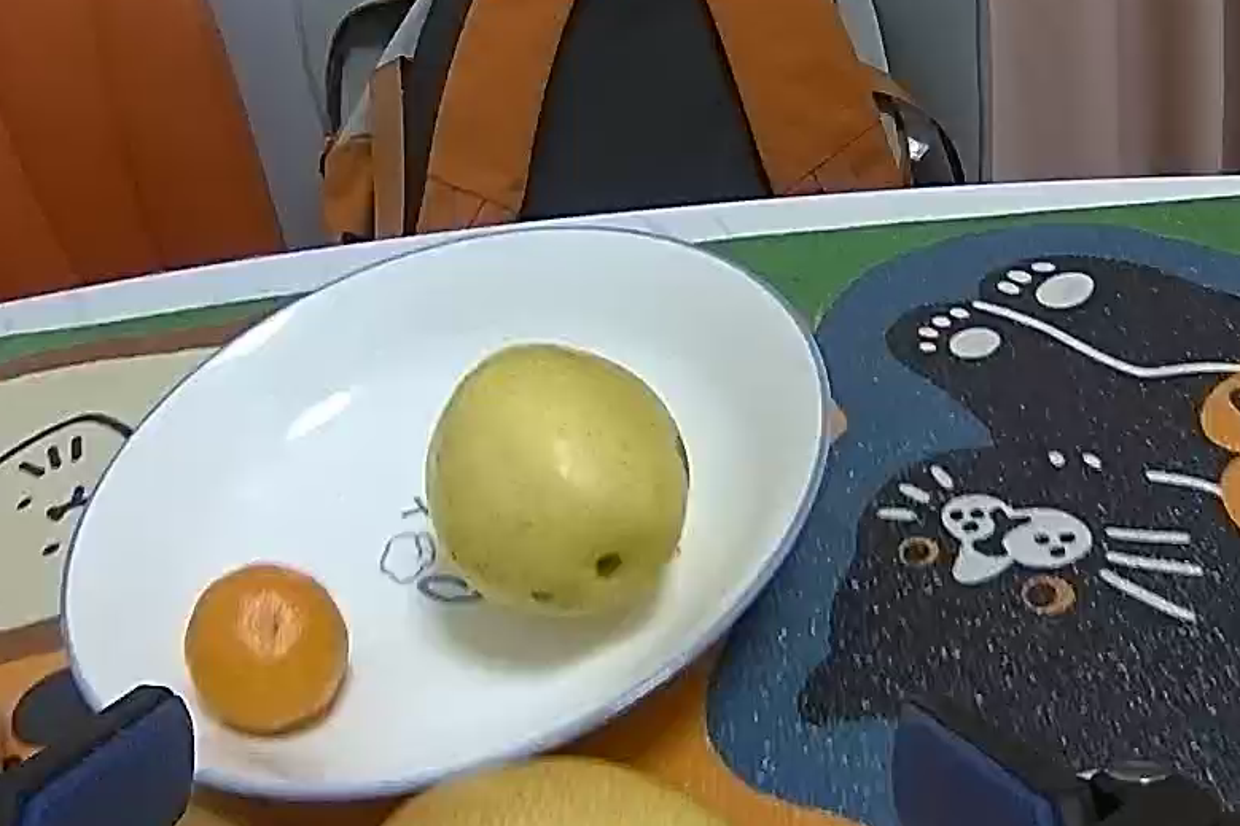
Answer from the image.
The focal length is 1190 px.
For the shortest reach from an image edge to the white plate at 285,448, should the arm enter from the right or left edge?
left
Does the left side of the frame lie nearer to the white plate at 285,448 than the right side does?
yes
